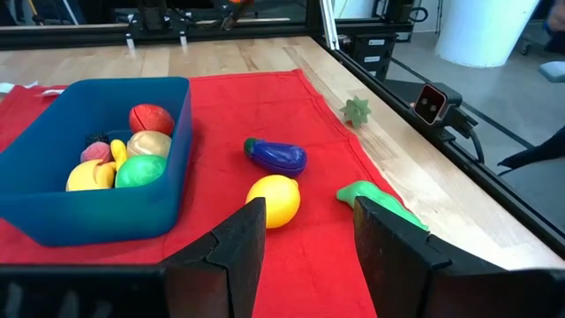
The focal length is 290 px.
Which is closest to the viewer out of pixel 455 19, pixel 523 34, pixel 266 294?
pixel 266 294

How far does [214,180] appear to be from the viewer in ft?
0.959

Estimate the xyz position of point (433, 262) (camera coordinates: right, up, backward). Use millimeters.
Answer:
(32, -21, -60)

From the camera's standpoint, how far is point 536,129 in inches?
79.39

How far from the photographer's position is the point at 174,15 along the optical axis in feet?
2.129

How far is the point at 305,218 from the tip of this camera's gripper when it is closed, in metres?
0.151

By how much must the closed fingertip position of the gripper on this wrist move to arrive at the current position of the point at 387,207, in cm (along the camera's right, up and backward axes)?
(7.5, -1.8, -12.6)

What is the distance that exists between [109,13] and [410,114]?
2.936 ft

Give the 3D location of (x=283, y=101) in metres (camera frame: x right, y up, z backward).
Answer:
(-0.002, 0.092, -0.433)

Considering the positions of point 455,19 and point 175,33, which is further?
point 455,19

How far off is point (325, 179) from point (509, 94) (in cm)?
297.0

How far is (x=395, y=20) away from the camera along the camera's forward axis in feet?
2.465

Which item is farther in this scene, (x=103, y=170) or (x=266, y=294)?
(x=103, y=170)

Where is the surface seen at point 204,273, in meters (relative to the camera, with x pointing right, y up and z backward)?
(-0.013, -0.018, -0.047)

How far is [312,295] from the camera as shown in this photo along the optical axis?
0.203 m

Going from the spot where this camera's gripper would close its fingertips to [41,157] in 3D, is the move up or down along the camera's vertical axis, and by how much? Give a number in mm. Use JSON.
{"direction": "up", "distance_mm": 23}

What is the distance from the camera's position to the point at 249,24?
688mm

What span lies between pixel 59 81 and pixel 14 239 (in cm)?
33.7

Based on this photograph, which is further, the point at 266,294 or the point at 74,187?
the point at 74,187

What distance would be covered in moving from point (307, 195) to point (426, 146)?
0.600ft

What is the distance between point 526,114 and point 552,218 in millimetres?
2566

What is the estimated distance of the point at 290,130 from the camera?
14.64 inches

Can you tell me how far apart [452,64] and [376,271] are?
3547 mm

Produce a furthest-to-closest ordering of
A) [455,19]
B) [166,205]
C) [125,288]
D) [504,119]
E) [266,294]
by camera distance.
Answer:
[455,19] → [504,119] → [166,205] → [266,294] → [125,288]

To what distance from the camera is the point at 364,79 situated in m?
0.520

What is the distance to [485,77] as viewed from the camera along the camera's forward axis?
2754 mm

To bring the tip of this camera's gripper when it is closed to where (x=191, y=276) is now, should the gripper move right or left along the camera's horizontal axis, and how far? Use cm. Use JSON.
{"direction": "left", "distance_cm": 2.4}
